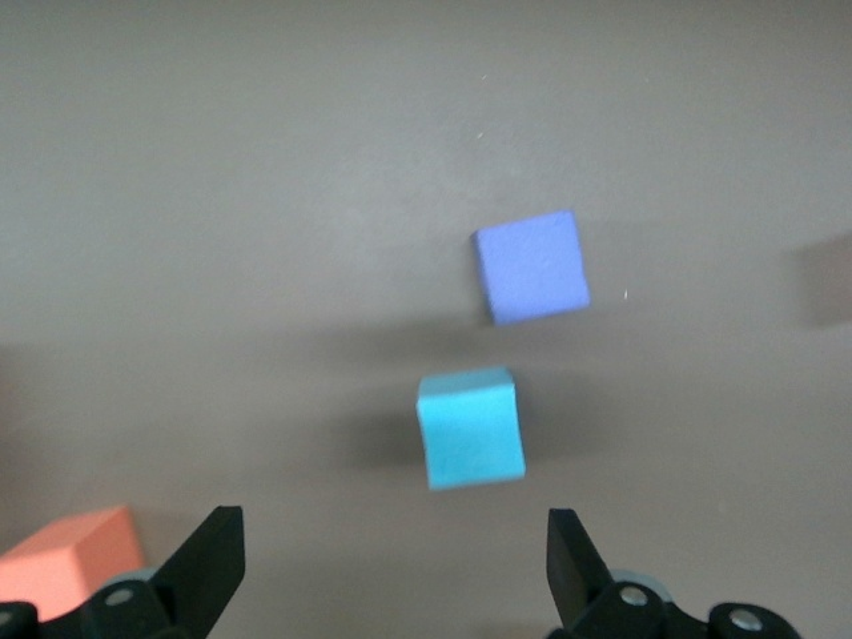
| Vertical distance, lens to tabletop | 14.7 inches. |
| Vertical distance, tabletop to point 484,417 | 2.3 inches. |
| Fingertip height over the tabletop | 8.6 inches. |
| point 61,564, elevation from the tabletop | 2.5 inches. |
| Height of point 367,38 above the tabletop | 0.0 inches. |
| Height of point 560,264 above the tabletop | 2.5 inches. |
